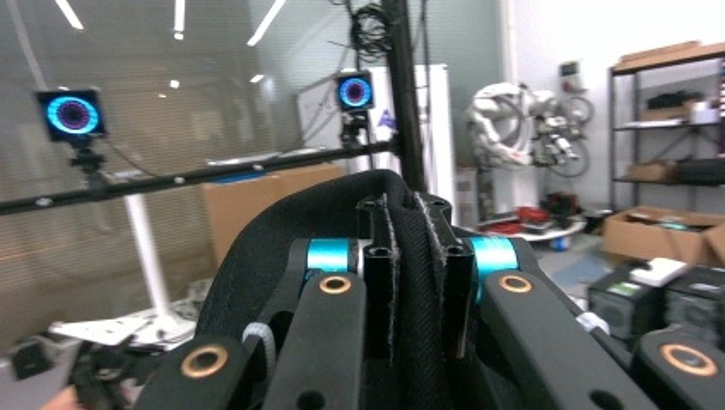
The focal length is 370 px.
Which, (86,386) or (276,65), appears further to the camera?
(276,65)

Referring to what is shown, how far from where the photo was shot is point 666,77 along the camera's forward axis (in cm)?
252.0

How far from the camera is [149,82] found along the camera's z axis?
2290 millimetres

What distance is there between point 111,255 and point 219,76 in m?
1.339

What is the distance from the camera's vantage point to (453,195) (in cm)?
251.6

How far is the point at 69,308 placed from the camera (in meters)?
2.241

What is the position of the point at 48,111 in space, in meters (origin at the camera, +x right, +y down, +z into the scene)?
(-0.761, -0.224, 0.893)

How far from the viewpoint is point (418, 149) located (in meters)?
1.482

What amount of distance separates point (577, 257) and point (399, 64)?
1.972 metres

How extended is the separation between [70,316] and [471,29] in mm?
3547

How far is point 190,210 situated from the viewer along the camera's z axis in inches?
95.74

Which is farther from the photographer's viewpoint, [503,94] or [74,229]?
[503,94]

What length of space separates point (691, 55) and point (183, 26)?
3.107 m

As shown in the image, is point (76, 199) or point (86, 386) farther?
point (76, 199)

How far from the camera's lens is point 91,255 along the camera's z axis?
226.4cm

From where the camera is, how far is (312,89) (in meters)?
2.529

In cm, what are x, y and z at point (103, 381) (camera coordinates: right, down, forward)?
(-31.1, 21.3, 44.1)
